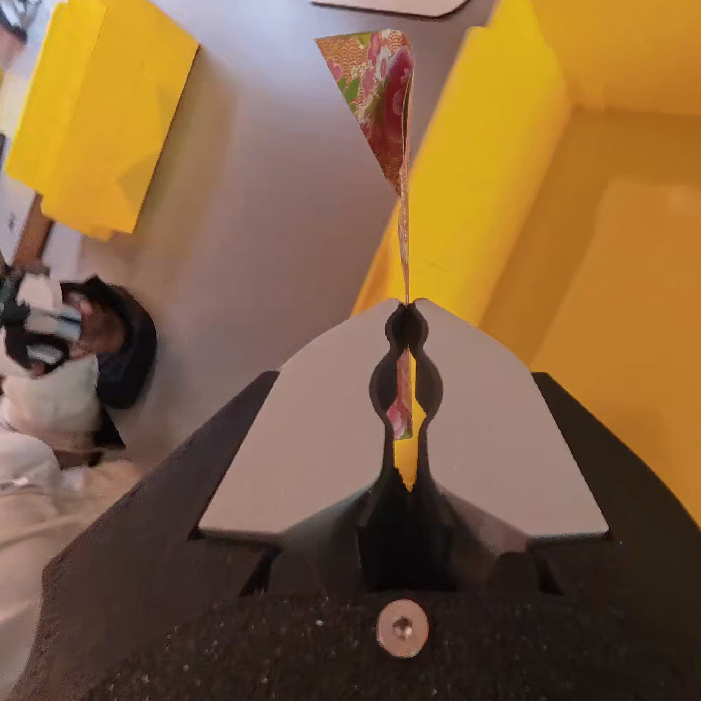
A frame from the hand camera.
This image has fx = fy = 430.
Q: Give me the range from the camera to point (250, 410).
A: 8.9 cm.
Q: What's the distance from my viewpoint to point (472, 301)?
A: 25.9 cm.
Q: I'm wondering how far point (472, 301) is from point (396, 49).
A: 16.9 cm.
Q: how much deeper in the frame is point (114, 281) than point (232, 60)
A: 14.2 cm.
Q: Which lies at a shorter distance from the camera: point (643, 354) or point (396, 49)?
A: Point (396, 49).
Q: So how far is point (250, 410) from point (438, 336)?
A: 4.7 cm.
